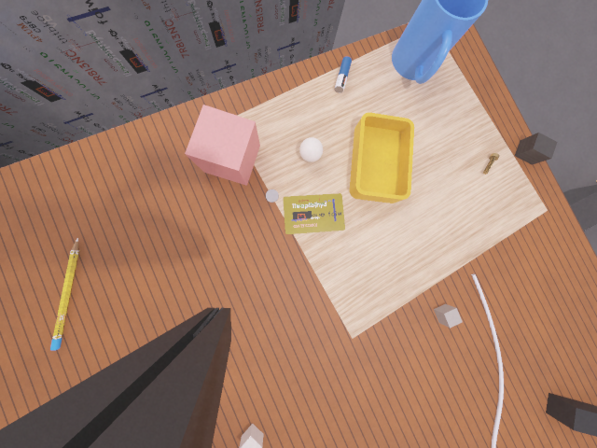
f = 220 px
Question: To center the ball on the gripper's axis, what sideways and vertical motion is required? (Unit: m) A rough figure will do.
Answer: Correction is 0.06 m to the right and 0.14 m up.

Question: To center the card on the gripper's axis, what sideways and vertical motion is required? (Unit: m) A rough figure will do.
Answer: Correction is 0.07 m to the right and 0.06 m up.

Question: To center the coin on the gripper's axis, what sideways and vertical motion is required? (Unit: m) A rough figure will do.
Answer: Correction is 0.01 m to the right and 0.08 m up.

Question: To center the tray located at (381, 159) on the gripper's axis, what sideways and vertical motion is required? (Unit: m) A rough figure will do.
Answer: Correction is 0.17 m to the right and 0.14 m up.

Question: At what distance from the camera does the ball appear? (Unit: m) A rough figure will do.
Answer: 0.28 m from the camera.

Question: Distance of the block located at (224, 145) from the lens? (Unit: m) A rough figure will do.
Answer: The block located at (224, 145) sits about 0.24 m away.

